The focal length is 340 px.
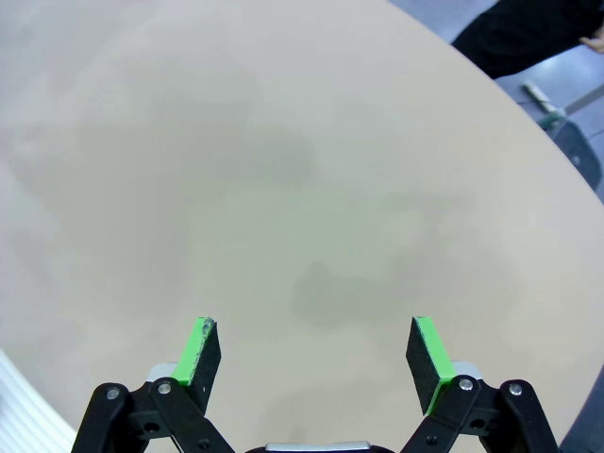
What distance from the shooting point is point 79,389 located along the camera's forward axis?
0.842 ft

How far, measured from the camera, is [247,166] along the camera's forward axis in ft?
0.964

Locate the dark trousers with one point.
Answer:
(538, 33)

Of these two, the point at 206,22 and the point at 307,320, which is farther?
the point at 206,22

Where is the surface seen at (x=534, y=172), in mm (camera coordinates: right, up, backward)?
(264, 69, -324)

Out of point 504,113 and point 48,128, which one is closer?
point 48,128

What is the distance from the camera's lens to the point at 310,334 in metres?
0.283

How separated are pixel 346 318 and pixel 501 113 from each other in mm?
285

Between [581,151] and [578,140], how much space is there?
64 mm

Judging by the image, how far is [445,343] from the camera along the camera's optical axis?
292 millimetres

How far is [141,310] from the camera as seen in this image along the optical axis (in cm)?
27.2

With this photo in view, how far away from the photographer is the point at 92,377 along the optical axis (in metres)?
0.260

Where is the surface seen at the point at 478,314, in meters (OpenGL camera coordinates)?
(0.170, -0.080, -0.297)

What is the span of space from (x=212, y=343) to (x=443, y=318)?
0.237 m

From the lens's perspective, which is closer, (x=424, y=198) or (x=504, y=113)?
(x=424, y=198)

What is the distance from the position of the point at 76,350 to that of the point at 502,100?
1.721 feet

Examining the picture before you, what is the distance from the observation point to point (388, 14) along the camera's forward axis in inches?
12.99

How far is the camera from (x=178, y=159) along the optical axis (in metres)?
0.289
